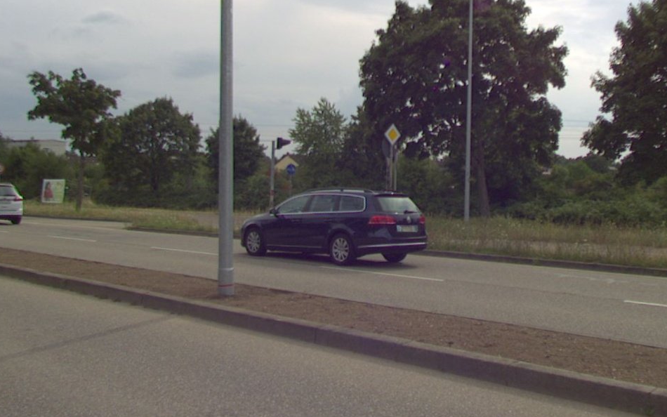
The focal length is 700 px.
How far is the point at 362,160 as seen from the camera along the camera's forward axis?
69.0 m

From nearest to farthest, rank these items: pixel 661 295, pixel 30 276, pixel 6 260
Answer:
1. pixel 661 295
2. pixel 30 276
3. pixel 6 260

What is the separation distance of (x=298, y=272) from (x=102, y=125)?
31849 millimetres

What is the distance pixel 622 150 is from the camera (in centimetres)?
3267

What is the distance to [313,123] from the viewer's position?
74.4 metres

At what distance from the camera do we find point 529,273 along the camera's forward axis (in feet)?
40.1

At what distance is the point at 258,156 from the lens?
251 feet

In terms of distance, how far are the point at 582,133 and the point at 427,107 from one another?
8802 mm

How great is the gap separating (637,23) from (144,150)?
53.9m

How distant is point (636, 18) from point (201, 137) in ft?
179

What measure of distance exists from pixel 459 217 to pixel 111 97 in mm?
32404

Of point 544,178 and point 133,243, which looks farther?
point 544,178

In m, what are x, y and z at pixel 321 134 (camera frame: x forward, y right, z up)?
(74.11, -1.20, 7.63)

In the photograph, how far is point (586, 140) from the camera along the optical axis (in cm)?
3516

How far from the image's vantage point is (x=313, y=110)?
75.2 meters

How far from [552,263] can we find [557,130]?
17.9 metres

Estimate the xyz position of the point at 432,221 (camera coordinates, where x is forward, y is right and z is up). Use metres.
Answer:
(12.61, 1.80, -0.23)

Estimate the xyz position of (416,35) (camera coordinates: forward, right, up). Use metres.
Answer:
(30.24, 3.69, 7.38)

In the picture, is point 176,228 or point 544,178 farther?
point 544,178

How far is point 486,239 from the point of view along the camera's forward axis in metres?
16.2

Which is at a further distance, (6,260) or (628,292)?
(6,260)

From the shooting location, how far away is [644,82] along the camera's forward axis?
31132 mm

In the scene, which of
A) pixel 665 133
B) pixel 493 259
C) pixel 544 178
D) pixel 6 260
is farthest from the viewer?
pixel 544 178
